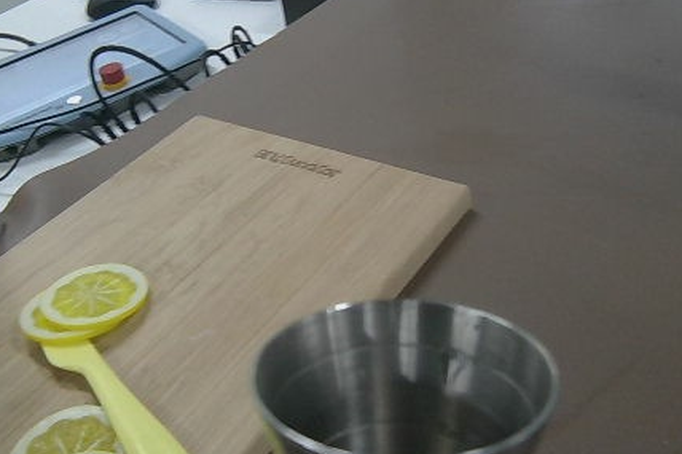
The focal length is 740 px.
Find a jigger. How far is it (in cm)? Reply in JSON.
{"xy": [405, 410], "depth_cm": 14.5}
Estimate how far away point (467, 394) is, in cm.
14.1
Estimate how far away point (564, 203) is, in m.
0.457
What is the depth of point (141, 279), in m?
0.422
